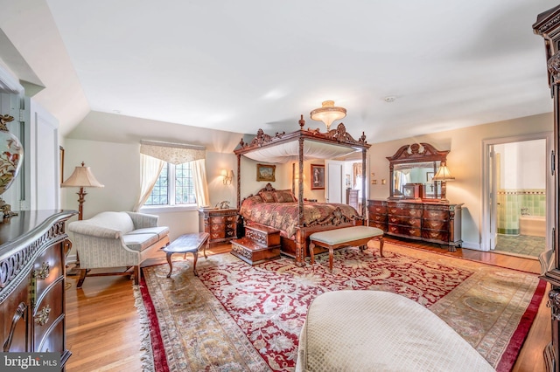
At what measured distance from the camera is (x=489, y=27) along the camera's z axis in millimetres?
1750

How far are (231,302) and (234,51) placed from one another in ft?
8.14

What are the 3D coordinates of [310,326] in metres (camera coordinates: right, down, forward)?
(0.15, 0.70, 1.14)

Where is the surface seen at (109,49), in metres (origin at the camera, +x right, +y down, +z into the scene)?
(-1.50, -1.21, 2.02)

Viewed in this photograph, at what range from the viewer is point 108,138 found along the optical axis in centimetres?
414

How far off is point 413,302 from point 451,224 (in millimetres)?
3928

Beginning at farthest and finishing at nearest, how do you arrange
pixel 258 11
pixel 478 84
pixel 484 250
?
pixel 484 250
pixel 478 84
pixel 258 11

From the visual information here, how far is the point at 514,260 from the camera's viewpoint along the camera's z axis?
12.4ft

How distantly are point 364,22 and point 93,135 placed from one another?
4.51 meters

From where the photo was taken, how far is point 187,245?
10.3ft

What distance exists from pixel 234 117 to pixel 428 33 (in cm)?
293

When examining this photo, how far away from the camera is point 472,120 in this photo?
13.5 feet

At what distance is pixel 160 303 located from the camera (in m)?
2.40

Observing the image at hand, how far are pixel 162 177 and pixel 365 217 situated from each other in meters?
4.26

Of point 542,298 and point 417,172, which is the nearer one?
point 542,298

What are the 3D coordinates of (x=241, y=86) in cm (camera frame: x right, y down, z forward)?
(-48, -121, 280)

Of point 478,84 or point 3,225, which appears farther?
point 478,84

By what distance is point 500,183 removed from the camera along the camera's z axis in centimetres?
579

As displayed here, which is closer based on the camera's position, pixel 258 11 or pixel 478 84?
pixel 258 11

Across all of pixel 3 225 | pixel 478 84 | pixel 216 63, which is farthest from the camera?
pixel 478 84

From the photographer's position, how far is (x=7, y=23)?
55.4 inches

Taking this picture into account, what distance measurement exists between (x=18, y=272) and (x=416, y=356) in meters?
1.48

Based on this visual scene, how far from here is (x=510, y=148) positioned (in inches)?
223
